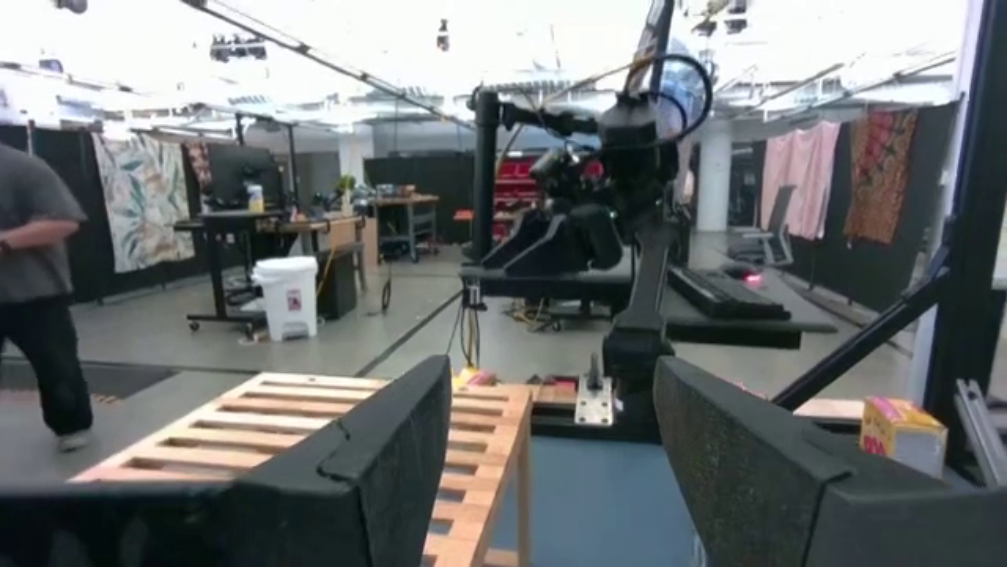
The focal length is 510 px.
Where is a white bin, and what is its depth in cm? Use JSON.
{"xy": [285, 274], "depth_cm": 370.7}
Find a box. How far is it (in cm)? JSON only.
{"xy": [903, 435], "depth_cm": 45.1}
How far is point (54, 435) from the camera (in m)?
2.449
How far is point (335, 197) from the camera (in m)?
5.244
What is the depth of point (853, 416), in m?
0.702
